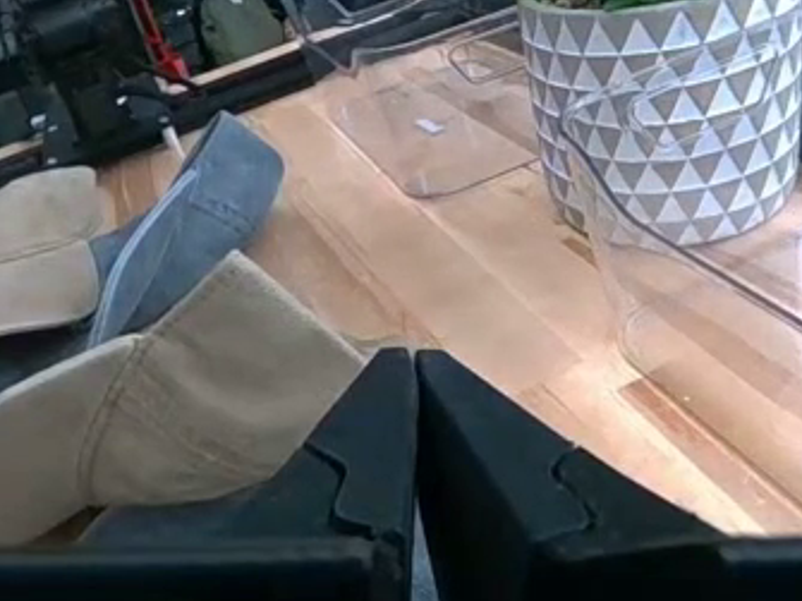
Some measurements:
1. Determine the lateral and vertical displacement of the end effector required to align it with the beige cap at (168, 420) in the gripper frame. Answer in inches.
left by 2.7 in, down by 3.3 in
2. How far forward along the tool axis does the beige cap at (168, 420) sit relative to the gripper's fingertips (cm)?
11.9 cm
